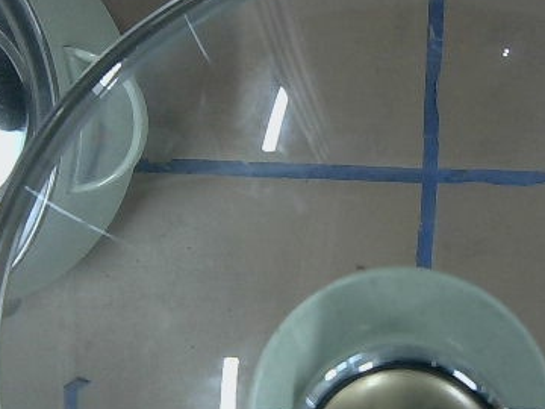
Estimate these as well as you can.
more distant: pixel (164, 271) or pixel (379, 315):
pixel (164, 271)
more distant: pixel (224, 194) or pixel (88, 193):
pixel (224, 194)
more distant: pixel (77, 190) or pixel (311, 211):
pixel (311, 211)
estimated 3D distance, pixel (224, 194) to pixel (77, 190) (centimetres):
12.1
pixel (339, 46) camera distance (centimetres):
43.9
